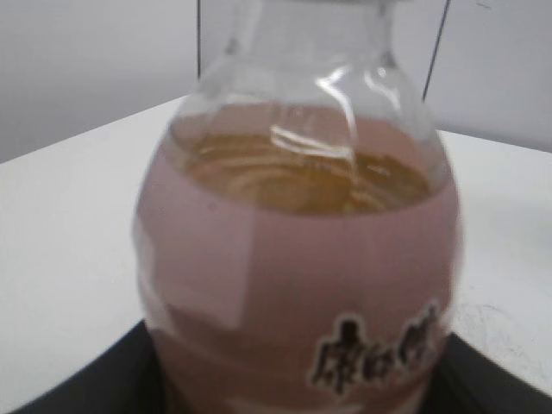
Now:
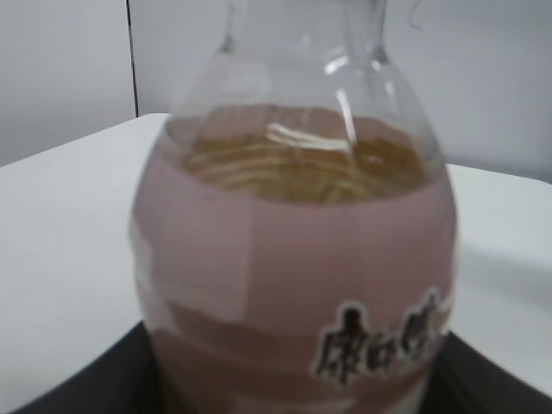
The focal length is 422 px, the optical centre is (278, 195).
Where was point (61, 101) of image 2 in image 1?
[137, 84]
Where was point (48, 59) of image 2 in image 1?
[127, 46]
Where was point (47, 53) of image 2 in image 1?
[127, 39]
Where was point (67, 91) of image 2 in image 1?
[142, 75]
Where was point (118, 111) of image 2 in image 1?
[184, 94]
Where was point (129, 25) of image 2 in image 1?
[197, 13]
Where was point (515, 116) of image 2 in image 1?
out of view
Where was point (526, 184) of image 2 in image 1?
out of view
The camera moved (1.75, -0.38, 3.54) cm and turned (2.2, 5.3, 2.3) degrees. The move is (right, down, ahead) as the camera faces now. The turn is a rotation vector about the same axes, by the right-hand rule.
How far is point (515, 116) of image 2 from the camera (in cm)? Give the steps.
Match in image 1: out of view, so can't triangulate
Estimated depth ≈ 43.0 cm
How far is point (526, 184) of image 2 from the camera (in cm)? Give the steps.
Match in image 1: out of view, so can't triangulate
Estimated depth ≈ 43.1 cm
